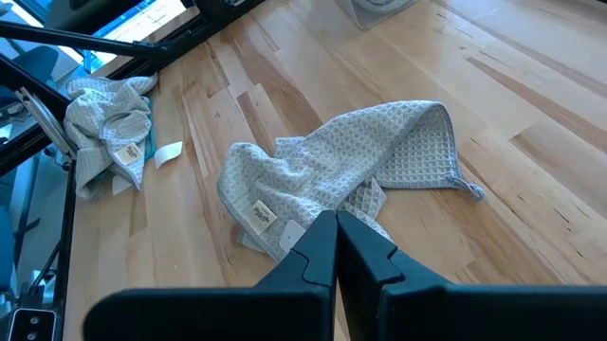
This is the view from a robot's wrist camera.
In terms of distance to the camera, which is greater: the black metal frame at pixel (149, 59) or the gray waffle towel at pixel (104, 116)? The black metal frame
